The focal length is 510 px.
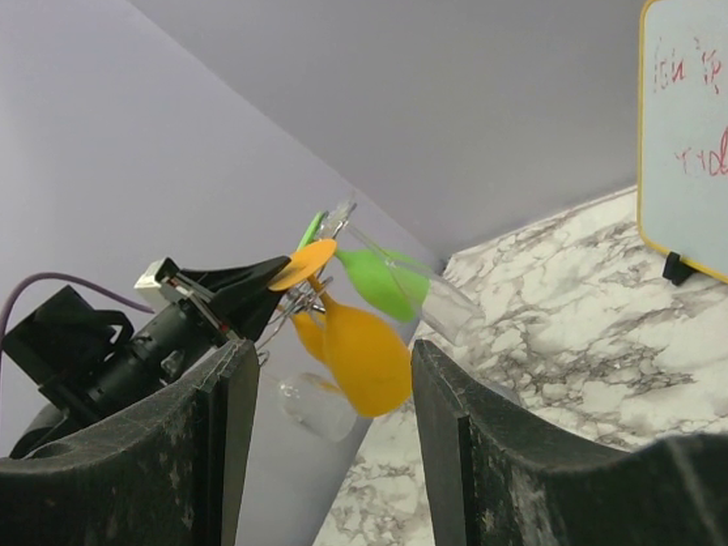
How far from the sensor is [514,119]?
0.777 meters

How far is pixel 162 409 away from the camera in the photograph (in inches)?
3.58

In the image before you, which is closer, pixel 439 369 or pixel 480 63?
pixel 439 369

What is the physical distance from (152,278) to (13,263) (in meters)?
0.405

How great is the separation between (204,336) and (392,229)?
0.700 meters

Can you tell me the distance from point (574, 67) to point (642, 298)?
308mm

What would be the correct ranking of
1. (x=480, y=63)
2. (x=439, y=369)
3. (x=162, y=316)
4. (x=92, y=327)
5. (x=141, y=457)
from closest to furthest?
(x=141, y=457) < (x=439, y=369) < (x=92, y=327) < (x=162, y=316) < (x=480, y=63)

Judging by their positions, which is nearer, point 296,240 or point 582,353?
point 582,353

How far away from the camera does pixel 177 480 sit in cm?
8.0

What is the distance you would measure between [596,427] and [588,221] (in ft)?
1.197

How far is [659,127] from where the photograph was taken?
577 mm

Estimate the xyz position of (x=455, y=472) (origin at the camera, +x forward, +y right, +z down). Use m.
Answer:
(0.084, 0.015, 0.033)

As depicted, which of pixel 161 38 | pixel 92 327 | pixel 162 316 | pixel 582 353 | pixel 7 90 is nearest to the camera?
pixel 92 327

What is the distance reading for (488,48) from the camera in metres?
0.701

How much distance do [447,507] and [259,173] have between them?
37.09 inches

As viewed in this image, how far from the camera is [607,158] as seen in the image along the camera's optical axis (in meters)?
0.765

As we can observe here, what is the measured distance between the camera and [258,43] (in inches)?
34.23

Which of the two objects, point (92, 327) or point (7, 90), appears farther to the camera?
point (7, 90)

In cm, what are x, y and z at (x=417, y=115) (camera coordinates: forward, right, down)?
(85.2, 8.8, -25.9)

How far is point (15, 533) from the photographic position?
47 millimetres

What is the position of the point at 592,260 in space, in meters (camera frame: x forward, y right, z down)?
(0.740, 0.328, -0.018)

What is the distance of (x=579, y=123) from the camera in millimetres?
734

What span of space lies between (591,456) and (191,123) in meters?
0.974
